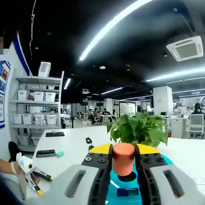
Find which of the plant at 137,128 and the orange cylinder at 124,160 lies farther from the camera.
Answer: the plant
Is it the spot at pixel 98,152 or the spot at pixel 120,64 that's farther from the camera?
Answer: the spot at pixel 120,64
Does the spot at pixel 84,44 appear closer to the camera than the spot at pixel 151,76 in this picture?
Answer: yes
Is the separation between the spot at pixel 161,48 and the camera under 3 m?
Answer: yes
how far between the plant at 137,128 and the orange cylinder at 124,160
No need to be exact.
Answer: 0.4 m
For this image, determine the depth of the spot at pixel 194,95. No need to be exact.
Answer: 3.3 m
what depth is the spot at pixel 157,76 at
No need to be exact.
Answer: 3.4 m
